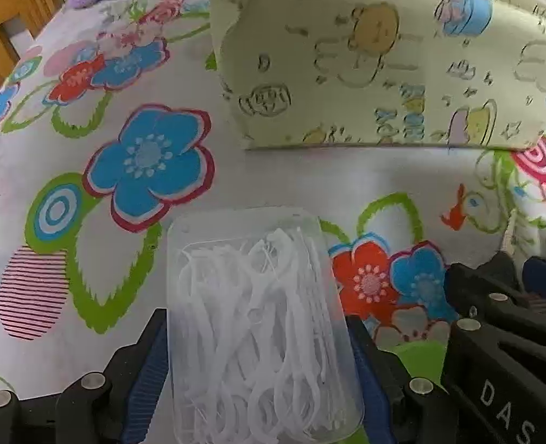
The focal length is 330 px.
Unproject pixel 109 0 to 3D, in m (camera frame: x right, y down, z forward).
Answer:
(-0.223, -0.314, 0.350)

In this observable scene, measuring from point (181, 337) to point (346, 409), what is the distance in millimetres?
61

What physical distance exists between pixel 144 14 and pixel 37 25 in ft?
0.958

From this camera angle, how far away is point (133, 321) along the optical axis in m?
0.139

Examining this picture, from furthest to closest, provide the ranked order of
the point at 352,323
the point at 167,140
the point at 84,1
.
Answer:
the point at 84,1, the point at 167,140, the point at 352,323

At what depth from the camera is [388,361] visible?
0.084 m

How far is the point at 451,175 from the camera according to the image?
172 mm

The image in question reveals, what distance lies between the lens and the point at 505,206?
16.1 centimetres

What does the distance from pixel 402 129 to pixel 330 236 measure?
0.070 m

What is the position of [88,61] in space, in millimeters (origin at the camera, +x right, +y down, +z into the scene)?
(-175, -158, 260)

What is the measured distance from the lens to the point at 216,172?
179 millimetres

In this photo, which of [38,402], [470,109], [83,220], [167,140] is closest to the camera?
[38,402]

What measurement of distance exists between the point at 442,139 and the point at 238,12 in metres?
0.130

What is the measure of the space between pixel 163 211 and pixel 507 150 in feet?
0.724

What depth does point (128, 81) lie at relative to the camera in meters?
0.231

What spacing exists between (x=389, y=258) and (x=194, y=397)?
0.343 feet

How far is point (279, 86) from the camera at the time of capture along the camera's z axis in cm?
14.0

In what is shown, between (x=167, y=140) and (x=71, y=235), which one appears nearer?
(x=71, y=235)

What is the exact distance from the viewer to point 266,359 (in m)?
0.101

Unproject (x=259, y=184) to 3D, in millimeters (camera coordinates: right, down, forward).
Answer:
(-7, -19, 173)

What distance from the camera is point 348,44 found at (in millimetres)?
118

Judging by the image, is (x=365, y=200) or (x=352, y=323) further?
(x=365, y=200)
